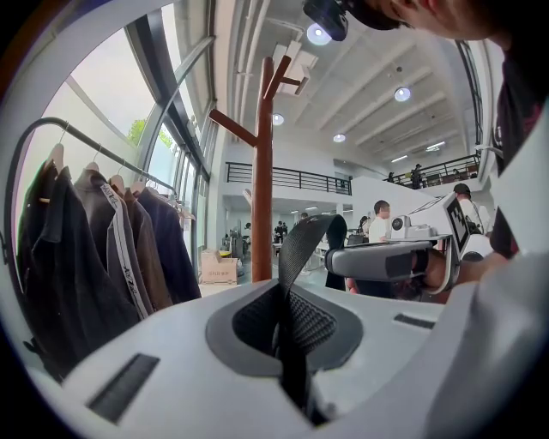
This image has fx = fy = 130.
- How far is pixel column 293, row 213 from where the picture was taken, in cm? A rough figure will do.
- 620 centimetres
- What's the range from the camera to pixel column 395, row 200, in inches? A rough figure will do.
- 158 inches
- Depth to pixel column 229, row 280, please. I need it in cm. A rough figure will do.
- 237 centimetres
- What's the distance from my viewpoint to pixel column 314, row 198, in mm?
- 5481 millimetres
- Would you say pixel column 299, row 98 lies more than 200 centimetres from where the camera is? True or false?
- True
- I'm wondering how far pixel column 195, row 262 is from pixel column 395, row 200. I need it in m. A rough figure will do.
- 6.78 metres
